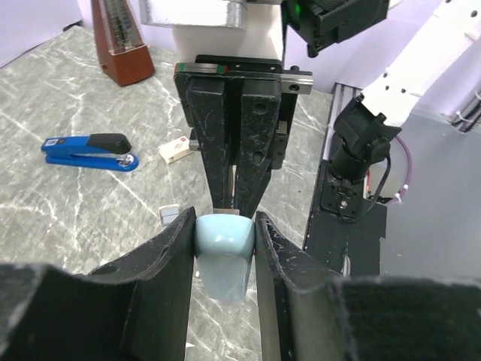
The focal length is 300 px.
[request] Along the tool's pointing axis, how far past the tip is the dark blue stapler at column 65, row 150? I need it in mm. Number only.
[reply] 257
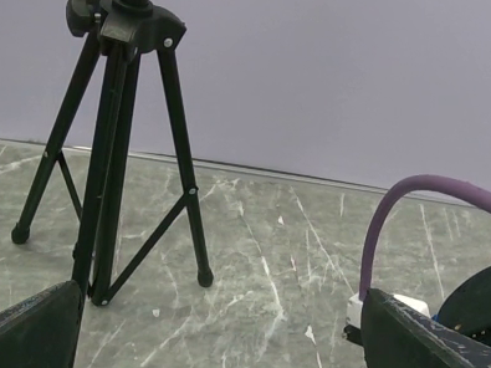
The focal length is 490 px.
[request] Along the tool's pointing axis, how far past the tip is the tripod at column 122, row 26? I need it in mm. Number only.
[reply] 209
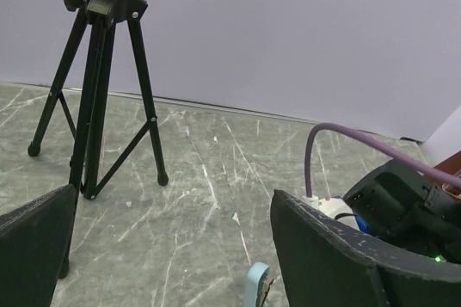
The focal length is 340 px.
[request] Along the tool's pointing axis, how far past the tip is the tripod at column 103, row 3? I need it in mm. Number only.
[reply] 208
